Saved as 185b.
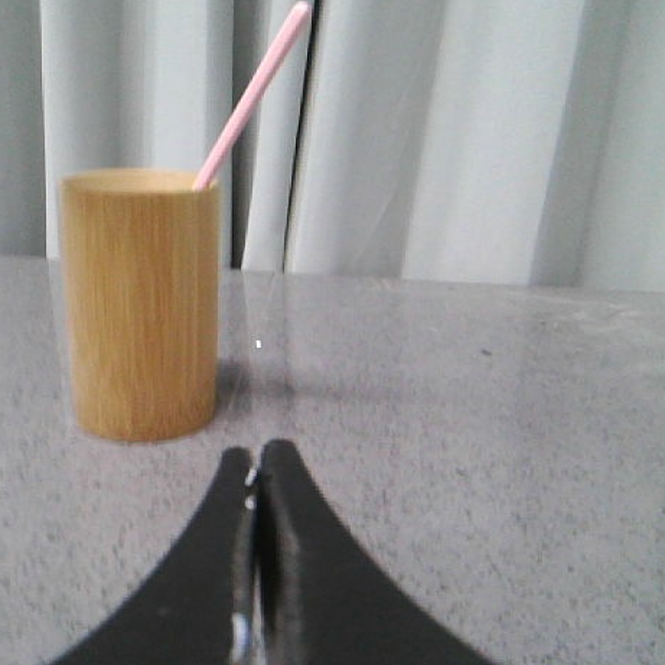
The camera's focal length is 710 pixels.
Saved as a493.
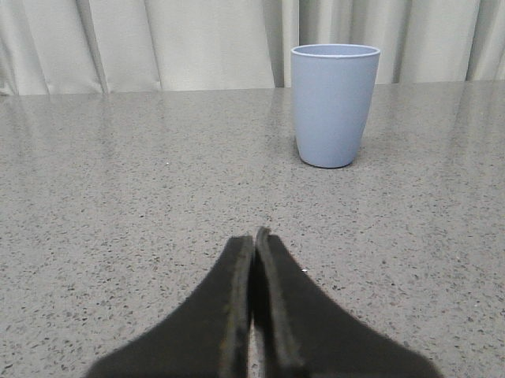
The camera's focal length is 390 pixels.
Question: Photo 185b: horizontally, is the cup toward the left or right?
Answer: Left.

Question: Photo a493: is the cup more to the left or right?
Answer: Right.

